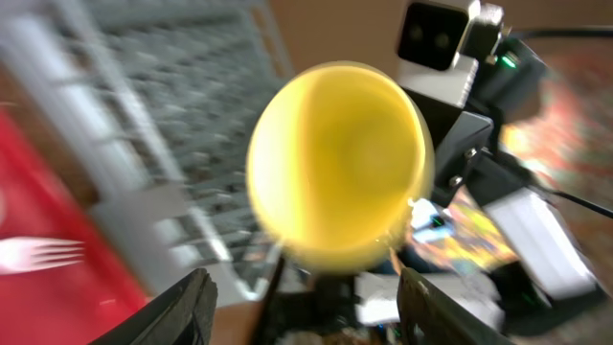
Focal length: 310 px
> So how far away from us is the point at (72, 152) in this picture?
28.3cm
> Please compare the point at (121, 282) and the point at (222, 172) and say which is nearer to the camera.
the point at (121, 282)
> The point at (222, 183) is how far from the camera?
46.4cm
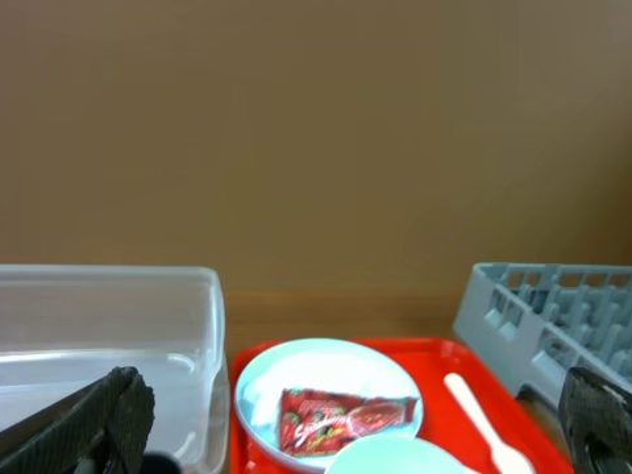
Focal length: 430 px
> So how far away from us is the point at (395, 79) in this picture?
59.9cm
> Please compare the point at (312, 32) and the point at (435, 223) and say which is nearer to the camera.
the point at (312, 32)
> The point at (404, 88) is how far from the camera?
60.6cm
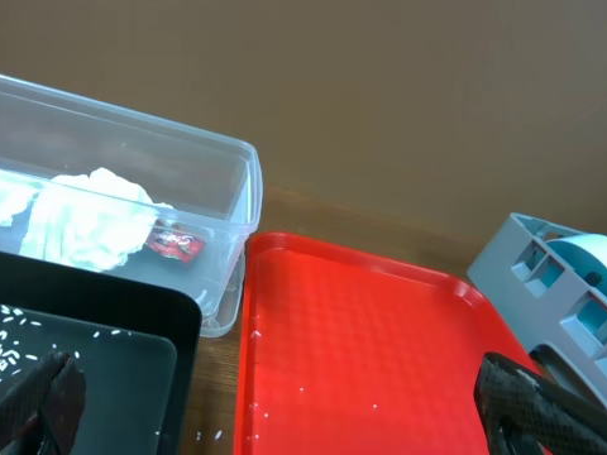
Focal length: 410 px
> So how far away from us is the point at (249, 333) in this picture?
34.1cm
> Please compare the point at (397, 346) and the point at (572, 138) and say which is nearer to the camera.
the point at (397, 346)
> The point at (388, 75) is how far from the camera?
56.8cm
